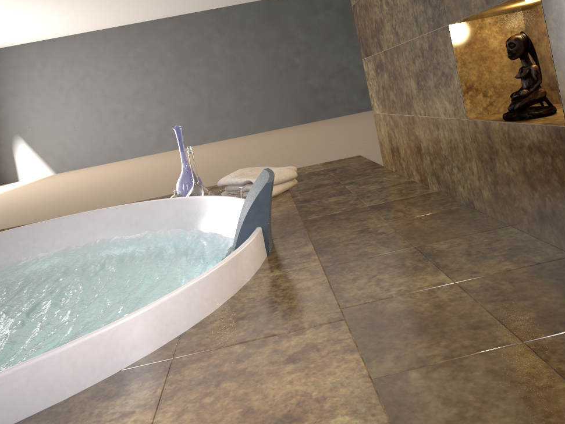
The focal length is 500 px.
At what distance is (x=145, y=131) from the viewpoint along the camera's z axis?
370 inches

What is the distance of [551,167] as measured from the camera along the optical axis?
1375mm

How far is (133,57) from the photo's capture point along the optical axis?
9084 millimetres

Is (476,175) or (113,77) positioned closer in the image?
(476,175)

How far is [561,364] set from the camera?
99 cm

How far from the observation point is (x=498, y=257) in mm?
1501

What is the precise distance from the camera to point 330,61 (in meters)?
9.32

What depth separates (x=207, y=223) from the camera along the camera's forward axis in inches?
85.4

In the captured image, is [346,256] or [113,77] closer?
[346,256]

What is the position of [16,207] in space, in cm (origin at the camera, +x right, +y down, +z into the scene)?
(-270, -5, 523)

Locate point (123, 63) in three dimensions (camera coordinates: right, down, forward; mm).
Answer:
(-2997, -2738, 9105)

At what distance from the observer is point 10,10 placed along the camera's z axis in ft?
21.5

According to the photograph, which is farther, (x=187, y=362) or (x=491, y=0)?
(x=491, y=0)

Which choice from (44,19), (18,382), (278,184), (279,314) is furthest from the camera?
(44,19)

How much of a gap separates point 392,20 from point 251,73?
7217 millimetres

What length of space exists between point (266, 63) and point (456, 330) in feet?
28.4

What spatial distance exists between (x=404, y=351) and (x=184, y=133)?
875 cm

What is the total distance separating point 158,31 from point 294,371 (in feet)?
30.1

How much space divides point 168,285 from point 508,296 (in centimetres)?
93

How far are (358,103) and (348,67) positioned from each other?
73 centimetres

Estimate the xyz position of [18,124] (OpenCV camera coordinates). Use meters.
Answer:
(-4.91, -1.59, 9.23)

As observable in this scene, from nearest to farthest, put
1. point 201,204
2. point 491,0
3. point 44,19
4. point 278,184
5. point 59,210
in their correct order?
point 491,0 < point 201,204 < point 278,184 < point 59,210 < point 44,19

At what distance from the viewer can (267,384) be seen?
883 millimetres
